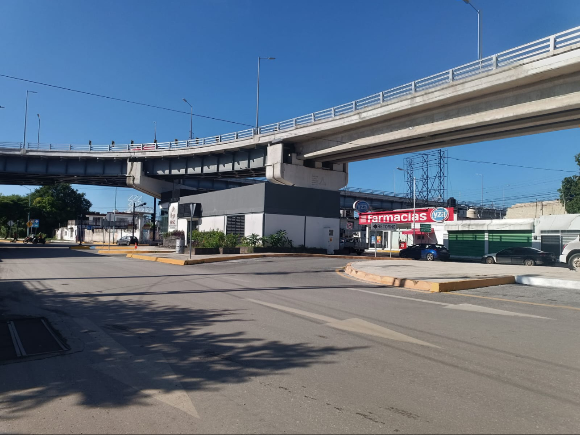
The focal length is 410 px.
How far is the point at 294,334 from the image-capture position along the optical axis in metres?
6.73

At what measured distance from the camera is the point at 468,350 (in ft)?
19.4

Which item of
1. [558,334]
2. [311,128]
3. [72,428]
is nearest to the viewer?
[72,428]

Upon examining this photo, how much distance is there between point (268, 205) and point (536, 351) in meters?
28.1

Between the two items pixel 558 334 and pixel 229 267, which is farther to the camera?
pixel 229 267

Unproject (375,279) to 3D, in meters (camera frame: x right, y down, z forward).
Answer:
(3.10, 2.25, 14.73)

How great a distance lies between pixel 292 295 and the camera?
36.2 ft

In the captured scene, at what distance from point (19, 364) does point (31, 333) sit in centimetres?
183

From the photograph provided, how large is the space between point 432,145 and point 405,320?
87.0ft

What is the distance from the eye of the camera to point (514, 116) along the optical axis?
2273cm

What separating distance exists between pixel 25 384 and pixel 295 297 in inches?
270

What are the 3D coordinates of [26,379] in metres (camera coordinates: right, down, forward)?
(-3.09, 1.90, 4.80)

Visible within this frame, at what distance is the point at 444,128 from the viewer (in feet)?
87.8

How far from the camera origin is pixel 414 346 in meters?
6.09

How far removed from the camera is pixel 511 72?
71.3 feet

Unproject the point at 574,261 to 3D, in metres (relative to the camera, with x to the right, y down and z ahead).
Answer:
(14.15, 2.19, 20.28)

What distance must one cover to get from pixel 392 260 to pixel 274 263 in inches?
340

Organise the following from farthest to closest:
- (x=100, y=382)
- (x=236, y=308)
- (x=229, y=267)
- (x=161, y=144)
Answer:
1. (x=161, y=144)
2. (x=229, y=267)
3. (x=236, y=308)
4. (x=100, y=382)

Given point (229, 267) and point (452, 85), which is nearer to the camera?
point (229, 267)

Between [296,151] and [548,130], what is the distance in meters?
21.3

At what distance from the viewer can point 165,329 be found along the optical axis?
7121 mm

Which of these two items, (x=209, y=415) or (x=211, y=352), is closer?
(x=209, y=415)

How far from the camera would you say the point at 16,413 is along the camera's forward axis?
393 centimetres
